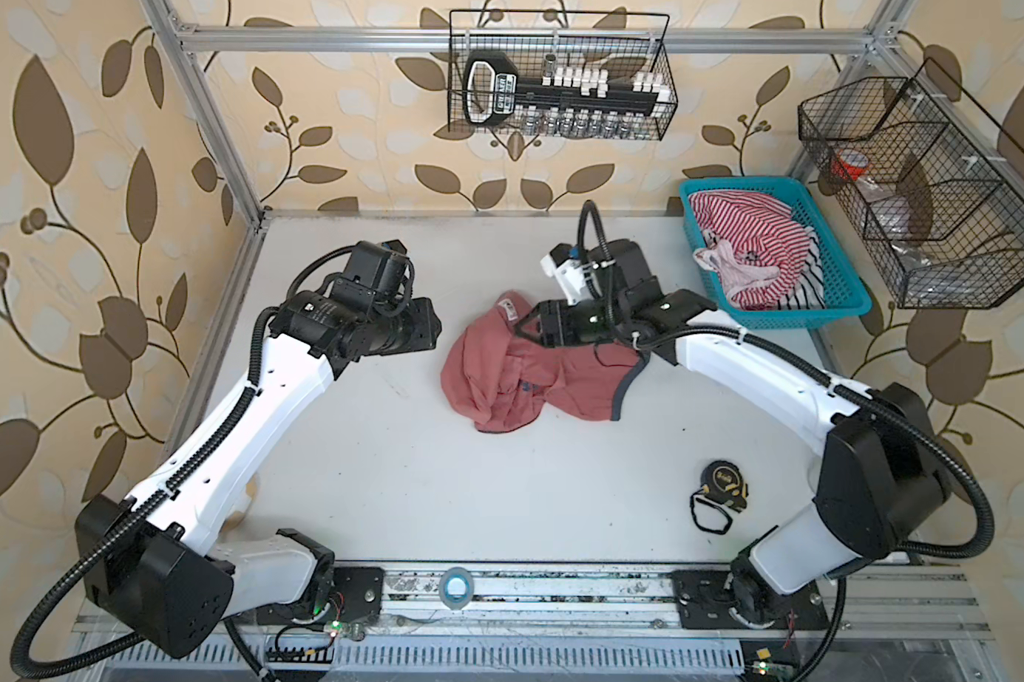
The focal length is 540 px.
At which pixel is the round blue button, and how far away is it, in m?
(456, 587), 0.771 m
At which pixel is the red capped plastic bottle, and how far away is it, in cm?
(903, 219), 80.3 cm
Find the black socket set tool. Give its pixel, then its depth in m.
(561, 101), 0.855 m
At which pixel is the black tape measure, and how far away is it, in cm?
(706, 498), 83.5 cm
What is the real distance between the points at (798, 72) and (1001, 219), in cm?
43.3
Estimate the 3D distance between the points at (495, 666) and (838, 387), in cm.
55.7
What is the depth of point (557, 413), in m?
0.929
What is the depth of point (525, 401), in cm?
92.5
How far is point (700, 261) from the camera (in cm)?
99.2
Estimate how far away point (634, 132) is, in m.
0.904
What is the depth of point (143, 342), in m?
0.889
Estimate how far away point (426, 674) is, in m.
0.708
